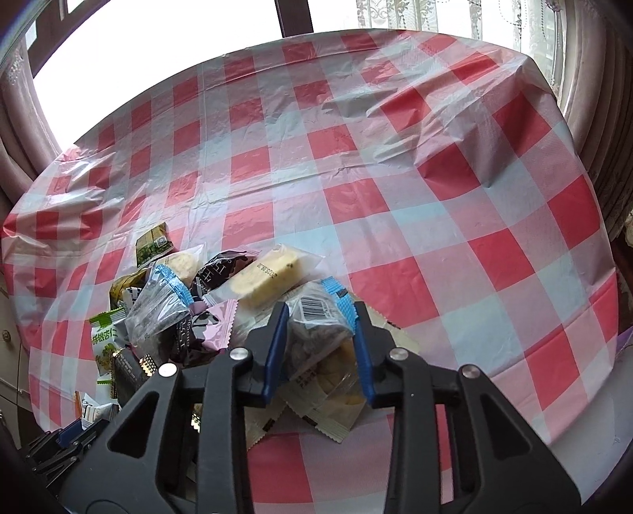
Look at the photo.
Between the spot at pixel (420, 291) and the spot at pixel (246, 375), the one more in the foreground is the spot at pixel (246, 375).
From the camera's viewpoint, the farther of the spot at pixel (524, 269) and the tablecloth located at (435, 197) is the tablecloth located at (435, 197).
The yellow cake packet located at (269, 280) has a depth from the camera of sixteen centimetres.
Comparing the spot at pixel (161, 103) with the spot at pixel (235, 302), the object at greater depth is the spot at pixel (161, 103).
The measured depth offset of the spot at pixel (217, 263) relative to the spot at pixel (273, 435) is seven centimetres.
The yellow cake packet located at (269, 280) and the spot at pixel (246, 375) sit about nine centimetres from each other.
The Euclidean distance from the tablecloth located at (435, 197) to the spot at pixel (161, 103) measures fifty centimetres.
